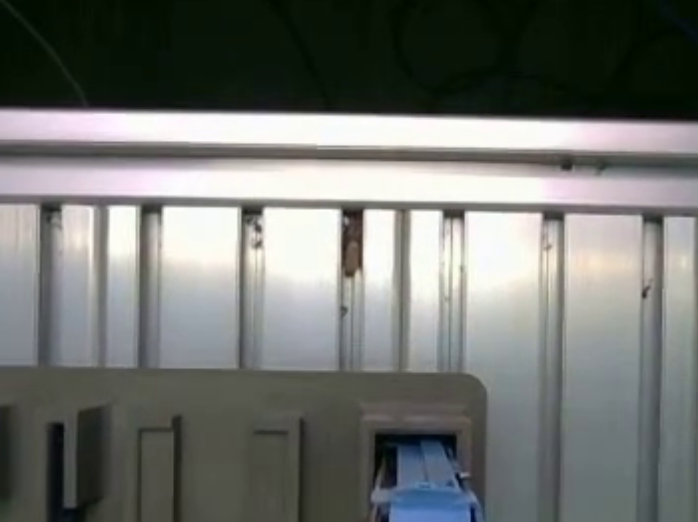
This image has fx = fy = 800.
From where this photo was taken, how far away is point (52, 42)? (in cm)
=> It's roughly 119.1 centimetres from the lens.
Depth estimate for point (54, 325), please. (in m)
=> About 0.323 metres from the camera.
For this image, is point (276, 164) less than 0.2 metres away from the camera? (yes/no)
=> No
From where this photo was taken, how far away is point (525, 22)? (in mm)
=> I'd estimate 1137 millimetres.
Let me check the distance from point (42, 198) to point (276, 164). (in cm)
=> Roughly 9.4 centimetres.
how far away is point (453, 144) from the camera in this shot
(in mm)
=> It's about 317 millimetres away.
